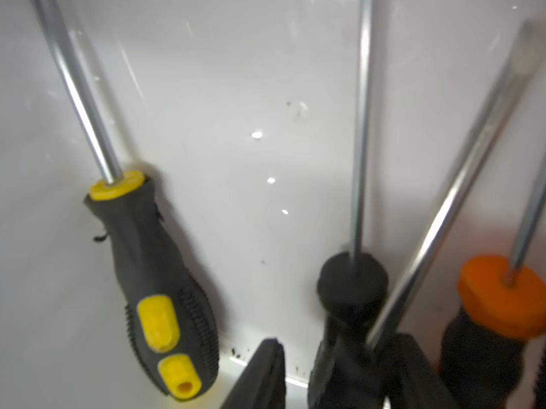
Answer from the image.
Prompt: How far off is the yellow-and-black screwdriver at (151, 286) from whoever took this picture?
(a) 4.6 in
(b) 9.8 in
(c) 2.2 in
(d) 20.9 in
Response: (a) 4.6 in

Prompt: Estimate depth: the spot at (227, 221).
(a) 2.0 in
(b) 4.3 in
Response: (b) 4.3 in

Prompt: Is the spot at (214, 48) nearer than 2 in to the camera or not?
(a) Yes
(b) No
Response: (b) No

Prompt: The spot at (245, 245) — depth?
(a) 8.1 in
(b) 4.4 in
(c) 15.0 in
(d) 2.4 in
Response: (b) 4.4 in

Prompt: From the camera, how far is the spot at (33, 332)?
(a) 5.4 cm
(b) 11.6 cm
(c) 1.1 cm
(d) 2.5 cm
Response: (b) 11.6 cm

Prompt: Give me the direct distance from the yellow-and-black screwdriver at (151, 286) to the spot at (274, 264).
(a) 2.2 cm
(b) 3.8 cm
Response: (b) 3.8 cm

